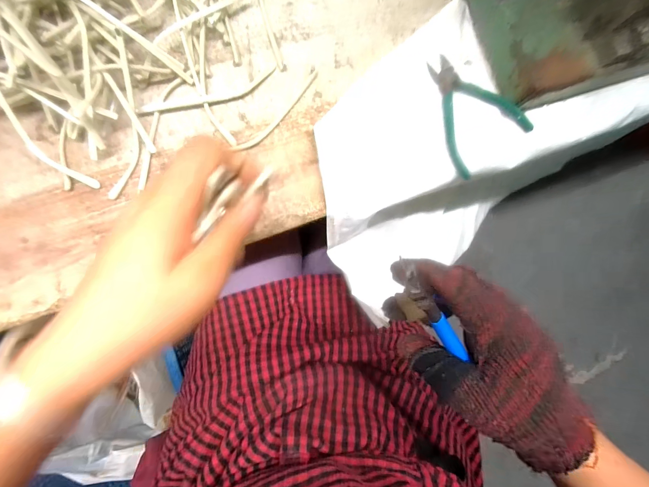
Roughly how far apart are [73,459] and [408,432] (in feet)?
2.089

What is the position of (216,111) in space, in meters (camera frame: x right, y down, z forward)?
(-0.104, -0.127, 0.294)

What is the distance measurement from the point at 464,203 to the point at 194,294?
508 millimetres

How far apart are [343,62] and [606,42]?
0.258 meters

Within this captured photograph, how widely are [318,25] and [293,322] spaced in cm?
34.0

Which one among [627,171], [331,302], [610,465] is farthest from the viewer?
[627,171]

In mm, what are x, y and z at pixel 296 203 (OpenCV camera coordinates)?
(-27, -39, 296)

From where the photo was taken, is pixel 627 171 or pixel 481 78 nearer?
pixel 481 78

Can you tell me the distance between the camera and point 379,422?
12.79 inches

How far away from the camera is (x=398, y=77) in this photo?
1.041ft

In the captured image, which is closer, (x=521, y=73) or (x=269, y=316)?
(x=521, y=73)

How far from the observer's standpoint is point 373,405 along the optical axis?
337mm

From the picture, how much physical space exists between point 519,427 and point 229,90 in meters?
0.355

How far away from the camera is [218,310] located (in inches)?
15.17

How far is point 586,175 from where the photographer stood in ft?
5.167

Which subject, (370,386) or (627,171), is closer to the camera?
(370,386)

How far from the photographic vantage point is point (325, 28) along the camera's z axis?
12.62 inches

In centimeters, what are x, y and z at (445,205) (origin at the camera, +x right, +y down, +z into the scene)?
(19.4, -6.1, 49.0)

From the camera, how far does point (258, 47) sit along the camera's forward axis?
1.009ft

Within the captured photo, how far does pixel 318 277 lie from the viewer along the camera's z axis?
0.439 meters

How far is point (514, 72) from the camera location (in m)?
0.313

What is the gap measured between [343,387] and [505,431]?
0.602 ft

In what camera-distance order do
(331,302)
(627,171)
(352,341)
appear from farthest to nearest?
(627,171) → (331,302) → (352,341)
